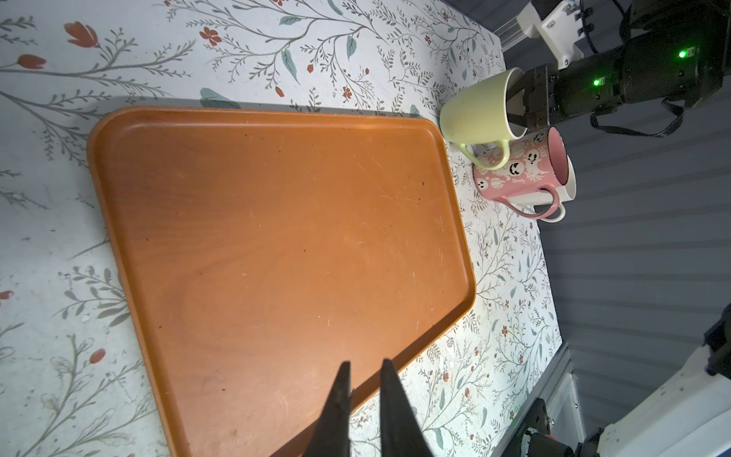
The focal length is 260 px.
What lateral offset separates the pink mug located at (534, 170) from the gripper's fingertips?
Taken left-right from the claw, the pink mug located at (534, 170) is located 24.8 cm right.
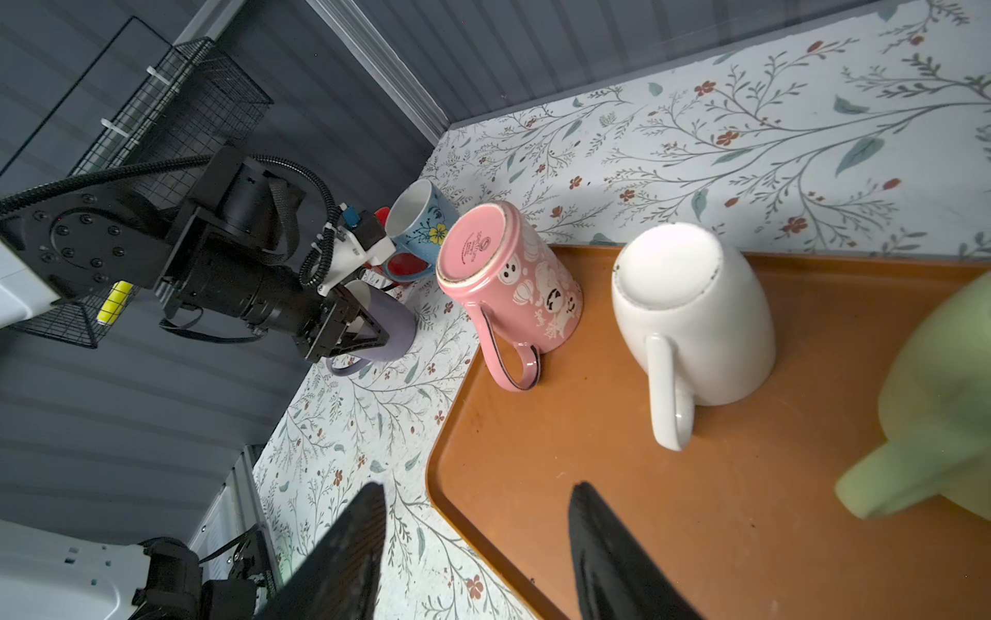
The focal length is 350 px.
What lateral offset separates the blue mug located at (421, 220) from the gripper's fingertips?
Taken left-right from the claw, the blue mug located at (421, 220) is located 7.1 cm left.
